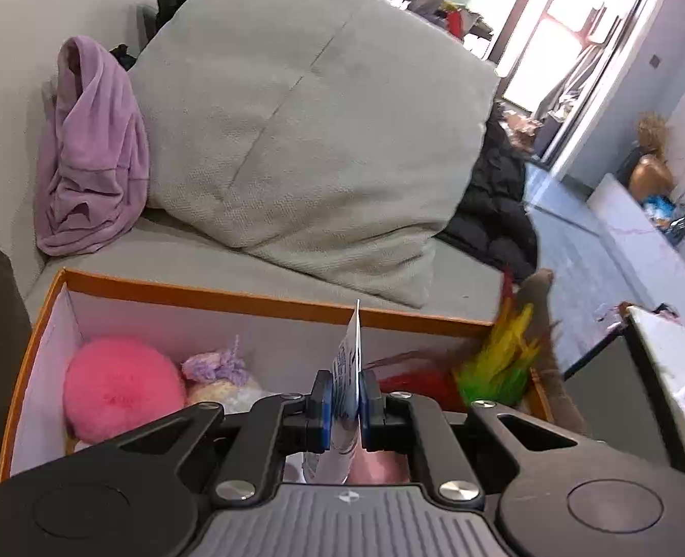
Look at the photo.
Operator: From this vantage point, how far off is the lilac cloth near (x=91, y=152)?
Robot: 26.3 centimetres or so.
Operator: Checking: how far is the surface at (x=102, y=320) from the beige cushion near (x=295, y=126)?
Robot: The distance is about 25.3 centimetres.
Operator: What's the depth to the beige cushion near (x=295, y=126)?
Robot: About 34.6 centimetres from the camera.
